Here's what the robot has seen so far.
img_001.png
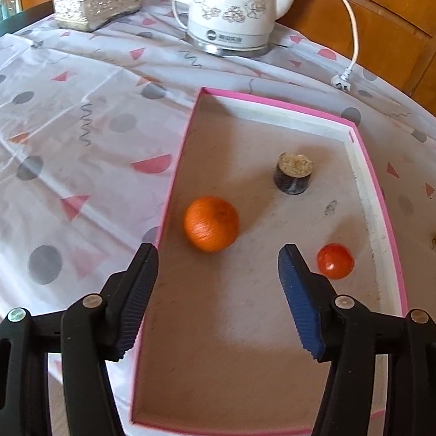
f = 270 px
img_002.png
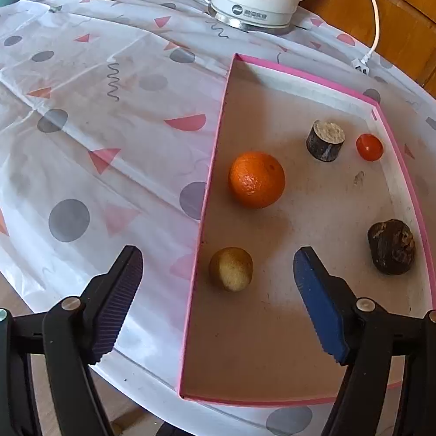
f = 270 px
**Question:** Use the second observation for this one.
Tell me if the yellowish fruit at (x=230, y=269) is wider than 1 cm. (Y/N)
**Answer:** Y

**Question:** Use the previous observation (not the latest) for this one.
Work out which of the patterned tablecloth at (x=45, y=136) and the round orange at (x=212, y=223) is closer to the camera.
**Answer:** Looks like the round orange.

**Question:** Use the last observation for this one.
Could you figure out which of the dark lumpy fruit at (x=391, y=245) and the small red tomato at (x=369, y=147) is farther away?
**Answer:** The small red tomato, it's more distant.

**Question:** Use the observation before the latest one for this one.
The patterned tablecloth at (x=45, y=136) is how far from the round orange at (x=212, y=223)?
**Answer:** Estimated: 20.7 cm.

